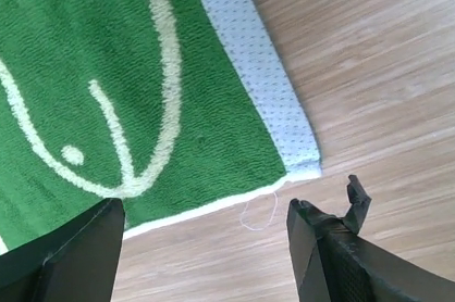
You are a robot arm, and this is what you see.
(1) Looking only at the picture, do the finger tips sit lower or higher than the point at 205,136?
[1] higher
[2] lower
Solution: [2]
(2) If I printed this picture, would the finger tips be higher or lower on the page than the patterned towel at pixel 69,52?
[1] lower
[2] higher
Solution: [1]
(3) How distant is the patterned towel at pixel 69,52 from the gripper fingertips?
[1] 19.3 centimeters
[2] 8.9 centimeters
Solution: [2]
